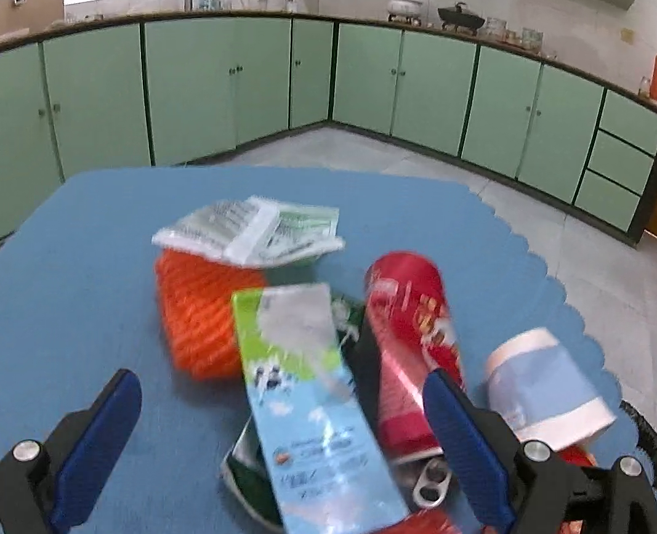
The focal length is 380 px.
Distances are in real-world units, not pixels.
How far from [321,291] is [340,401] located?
5.2cm

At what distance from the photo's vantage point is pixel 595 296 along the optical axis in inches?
47.79

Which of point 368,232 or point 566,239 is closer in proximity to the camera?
point 368,232

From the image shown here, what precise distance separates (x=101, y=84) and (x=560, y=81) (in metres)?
2.12

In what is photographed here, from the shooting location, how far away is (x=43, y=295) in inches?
9.80

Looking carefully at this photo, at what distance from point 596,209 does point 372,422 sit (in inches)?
84.68

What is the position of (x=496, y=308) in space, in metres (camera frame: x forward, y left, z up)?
(0.284, -0.137, -0.033)

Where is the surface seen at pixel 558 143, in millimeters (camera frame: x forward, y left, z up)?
(1673, -1245, 648)

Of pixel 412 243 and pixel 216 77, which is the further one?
pixel 216 77

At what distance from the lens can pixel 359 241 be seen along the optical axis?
1.141 ft

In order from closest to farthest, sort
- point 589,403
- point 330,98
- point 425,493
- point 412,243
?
point 425,493 → point 589,403 → point 412,243 → point 330,98

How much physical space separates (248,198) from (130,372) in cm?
32.6

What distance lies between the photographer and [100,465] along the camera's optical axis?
7.0 cm

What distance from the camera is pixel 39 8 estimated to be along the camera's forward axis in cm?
88.8

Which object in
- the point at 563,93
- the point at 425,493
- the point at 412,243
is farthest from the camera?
the point at 563,93

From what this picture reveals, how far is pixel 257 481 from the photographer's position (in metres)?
0.14

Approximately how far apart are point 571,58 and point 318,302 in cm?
261.5

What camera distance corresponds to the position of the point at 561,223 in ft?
5.56

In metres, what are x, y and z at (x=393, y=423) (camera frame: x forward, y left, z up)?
(0.150, -0.029, -0.066)

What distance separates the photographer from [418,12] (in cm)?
200.3

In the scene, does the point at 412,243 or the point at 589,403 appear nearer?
the point at 589,403

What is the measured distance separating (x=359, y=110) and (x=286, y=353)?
95.05 inches

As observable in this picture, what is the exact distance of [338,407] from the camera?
0.16 metres
